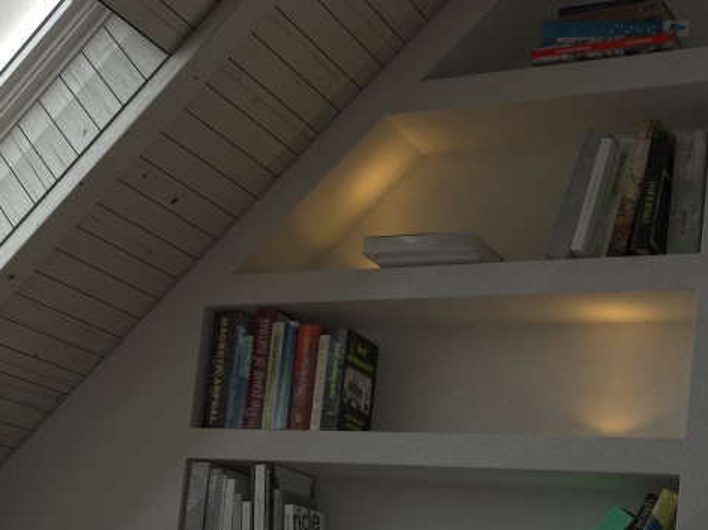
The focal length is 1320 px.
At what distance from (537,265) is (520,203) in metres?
0.31

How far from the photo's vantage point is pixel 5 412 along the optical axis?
9.41ft

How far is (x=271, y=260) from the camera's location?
2920mm

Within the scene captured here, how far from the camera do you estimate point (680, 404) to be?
2558 mm

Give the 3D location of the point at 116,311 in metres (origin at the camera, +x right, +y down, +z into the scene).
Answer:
(-0.51, 0.10, 2.86)

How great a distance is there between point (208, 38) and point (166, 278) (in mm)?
631

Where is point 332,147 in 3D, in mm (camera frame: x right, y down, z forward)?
(-45, -235, 2840)

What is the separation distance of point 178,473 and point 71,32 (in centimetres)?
90

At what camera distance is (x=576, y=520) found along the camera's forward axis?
2573 millimetres

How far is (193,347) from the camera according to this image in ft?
9.35

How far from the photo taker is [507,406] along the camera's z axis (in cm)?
271

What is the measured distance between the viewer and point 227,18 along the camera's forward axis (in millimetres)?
2427

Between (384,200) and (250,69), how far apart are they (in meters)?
0.51

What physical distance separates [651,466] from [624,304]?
1.12 feet

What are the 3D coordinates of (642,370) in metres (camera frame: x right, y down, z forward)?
(0.56, 0.20, 2.61)

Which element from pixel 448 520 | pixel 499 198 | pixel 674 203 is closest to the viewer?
pixel 674 203

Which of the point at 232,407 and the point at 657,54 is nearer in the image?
the point at 657,54

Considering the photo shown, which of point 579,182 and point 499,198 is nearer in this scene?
point 579,182

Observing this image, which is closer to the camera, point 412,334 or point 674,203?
point 674,203

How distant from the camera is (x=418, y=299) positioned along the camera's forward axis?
2654mm

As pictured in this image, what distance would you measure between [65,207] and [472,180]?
885mm

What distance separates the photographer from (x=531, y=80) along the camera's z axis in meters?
2.68

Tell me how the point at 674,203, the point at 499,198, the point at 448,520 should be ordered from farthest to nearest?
the point at 499,198
the point at 448,520
the point at 674,203
